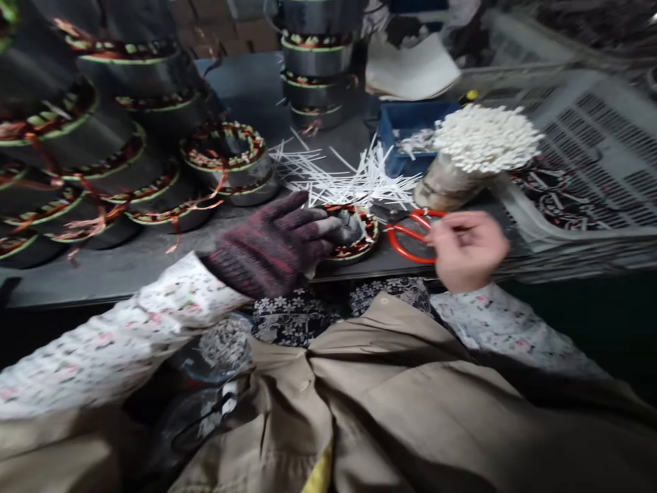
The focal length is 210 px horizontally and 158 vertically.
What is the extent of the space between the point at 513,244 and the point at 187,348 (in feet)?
3.413

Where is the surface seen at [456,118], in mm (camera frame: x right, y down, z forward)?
(146, -195, 254)

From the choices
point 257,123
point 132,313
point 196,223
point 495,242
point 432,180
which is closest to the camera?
point 132,313

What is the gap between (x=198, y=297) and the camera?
0.167 metres

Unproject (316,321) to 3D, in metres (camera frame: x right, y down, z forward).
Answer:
(-0.025, 0.199, 0.427)

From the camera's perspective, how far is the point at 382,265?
0.327 m

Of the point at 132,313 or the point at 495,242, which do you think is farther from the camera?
the point at 495,242

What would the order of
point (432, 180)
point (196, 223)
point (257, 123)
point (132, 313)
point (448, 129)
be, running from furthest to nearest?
point (257, 123) > point (196, 223) > point (432, 180) > point (448, 129) > point (132, 313)

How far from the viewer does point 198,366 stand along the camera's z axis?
73.9 centimetres

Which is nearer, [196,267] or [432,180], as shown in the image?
[196,267]

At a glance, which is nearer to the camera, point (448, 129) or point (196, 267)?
point (196, 267)

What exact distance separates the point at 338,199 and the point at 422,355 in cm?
34.2

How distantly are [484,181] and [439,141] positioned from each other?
93 mm

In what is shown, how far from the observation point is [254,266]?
179mm

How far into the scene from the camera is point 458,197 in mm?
319

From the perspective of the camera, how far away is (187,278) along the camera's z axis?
16.6cm

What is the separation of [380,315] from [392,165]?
369mm

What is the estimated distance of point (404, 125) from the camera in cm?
46.1

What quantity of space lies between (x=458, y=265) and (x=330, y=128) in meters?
0.483

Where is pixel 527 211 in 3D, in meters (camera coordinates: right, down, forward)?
(0.319, -0.074, 0.360)

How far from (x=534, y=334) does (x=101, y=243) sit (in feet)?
2.023

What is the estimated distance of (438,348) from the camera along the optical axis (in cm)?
33.2

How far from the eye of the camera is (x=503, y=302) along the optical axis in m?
0.227
